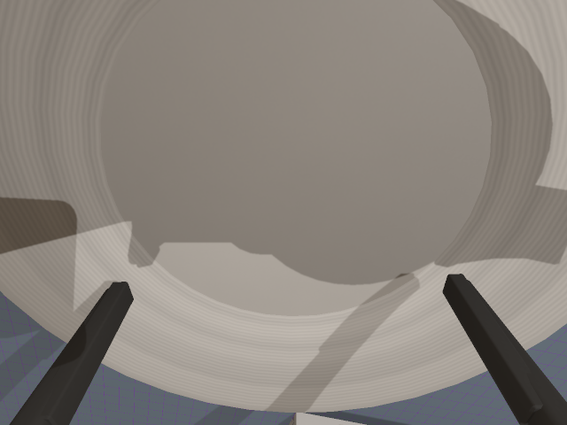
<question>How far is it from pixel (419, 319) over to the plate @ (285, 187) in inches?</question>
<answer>3.0 inches</answer>
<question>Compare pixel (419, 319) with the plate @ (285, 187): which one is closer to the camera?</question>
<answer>The plate @ (285, 187)</answer>
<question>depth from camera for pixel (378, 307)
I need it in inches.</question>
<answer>5.2 inches</answer>
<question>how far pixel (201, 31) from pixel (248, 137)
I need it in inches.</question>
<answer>1.2 inches</answer>
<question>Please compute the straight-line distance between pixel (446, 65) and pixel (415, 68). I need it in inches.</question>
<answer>0.3 inches</answer>
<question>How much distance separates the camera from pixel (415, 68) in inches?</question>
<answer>3.5 inches</answer>
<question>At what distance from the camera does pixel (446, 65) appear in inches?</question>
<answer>3.5 inches</answer>
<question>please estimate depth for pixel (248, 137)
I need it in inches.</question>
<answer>3.9 inches</answer>
